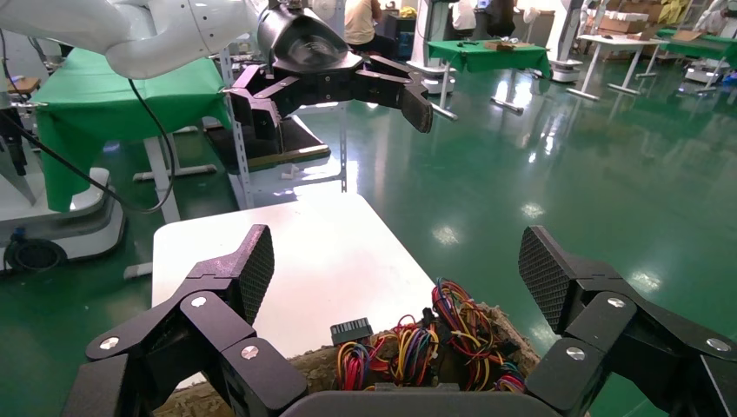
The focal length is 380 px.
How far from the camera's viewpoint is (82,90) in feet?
4.236

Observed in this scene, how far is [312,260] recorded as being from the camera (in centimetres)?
89.1

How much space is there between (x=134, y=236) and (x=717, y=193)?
3.781 metres

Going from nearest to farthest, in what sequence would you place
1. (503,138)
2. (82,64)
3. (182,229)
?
(182,229) < (82,64) < (503,138)

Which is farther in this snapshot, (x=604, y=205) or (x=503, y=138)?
(x=503, y=138)

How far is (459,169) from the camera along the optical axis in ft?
9.368

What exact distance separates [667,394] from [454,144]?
328.8cm

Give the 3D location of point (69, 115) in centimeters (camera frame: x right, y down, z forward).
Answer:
(-97.0, -31.3, 120.9)

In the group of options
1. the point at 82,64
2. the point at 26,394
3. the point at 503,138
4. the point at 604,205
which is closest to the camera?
the point at 26,394

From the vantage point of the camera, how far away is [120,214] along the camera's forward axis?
1.872 metres

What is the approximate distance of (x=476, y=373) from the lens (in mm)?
401

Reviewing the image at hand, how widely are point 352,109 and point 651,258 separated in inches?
116.09

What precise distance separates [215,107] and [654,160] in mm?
3384

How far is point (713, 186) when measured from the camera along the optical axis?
9.115ft

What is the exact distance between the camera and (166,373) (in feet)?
0.301

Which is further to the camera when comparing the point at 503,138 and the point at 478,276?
the point at 503,138

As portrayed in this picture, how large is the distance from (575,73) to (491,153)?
3.168m

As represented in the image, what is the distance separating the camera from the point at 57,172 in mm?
1225

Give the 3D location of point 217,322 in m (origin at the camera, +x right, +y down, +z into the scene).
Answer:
(-0.036, 0.026, 0.089)

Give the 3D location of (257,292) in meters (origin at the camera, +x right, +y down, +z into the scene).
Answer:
(-0.038, 0.027, 0.127)

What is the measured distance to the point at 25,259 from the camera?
64.58 inches

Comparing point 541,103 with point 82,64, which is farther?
point 541,103

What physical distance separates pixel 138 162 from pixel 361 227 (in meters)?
2.326
